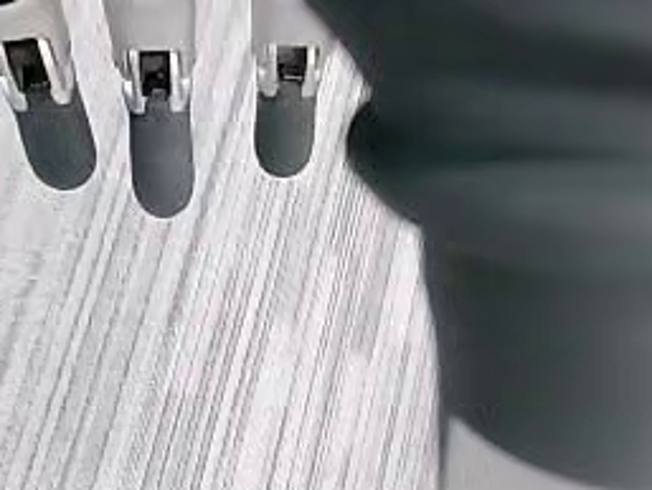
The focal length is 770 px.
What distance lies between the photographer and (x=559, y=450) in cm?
7.2

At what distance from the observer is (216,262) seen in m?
0.587

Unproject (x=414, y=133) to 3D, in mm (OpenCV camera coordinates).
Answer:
(7, -9, 64)

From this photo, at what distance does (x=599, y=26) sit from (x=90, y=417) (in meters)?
0.523

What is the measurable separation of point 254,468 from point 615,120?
54.2 cm

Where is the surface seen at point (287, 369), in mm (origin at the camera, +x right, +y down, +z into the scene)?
(-30, 96, 589)

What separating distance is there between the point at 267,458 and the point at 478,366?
523mm

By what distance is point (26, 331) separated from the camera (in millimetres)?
515

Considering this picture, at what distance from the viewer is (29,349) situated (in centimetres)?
51.3

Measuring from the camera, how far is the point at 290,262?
61.0cm

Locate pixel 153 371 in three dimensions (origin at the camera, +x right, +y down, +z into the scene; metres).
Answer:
(-0.128, 0.094, 0.550)

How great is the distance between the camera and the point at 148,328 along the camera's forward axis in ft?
1.821

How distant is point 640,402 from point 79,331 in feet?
1.671

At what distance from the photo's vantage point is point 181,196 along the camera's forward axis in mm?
205

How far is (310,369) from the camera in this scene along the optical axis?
596mm

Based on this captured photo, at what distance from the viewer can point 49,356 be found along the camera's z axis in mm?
519

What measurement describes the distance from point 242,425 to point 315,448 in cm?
6.1

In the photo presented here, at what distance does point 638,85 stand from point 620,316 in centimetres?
1.8
